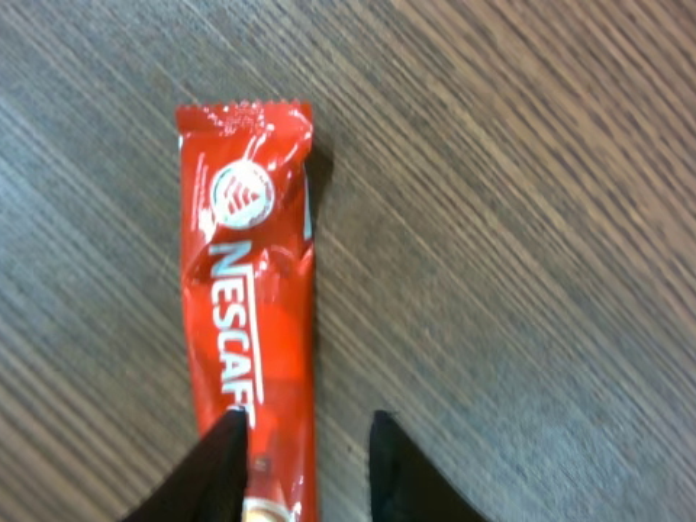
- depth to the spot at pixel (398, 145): 11 cm.
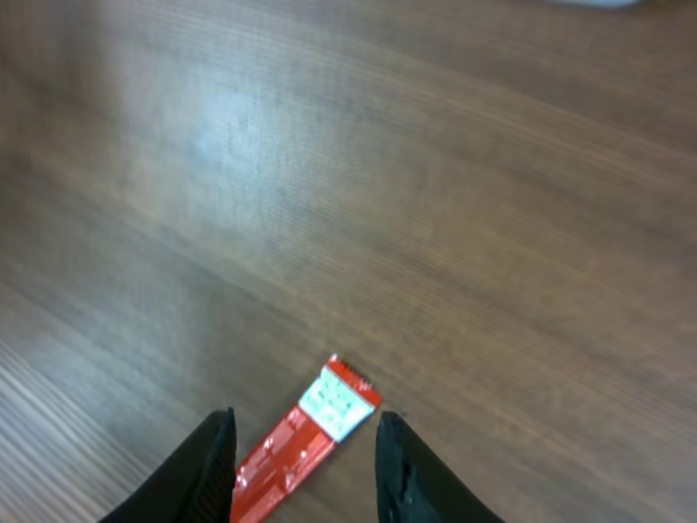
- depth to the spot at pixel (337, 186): 26 cm.
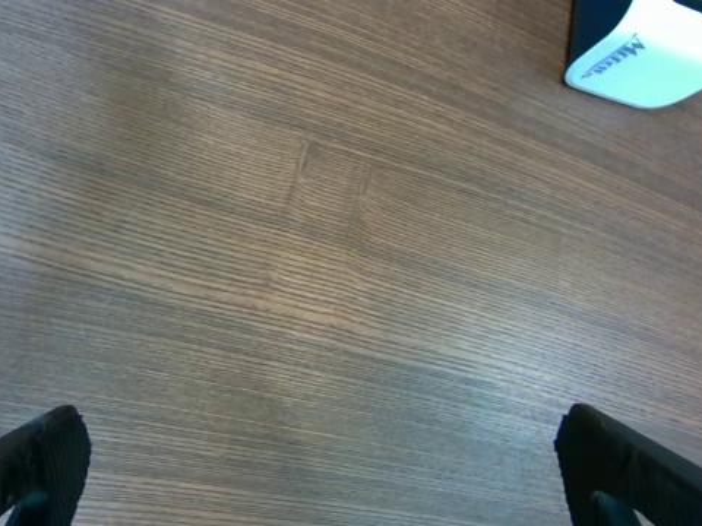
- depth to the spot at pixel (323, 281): 25 cm.
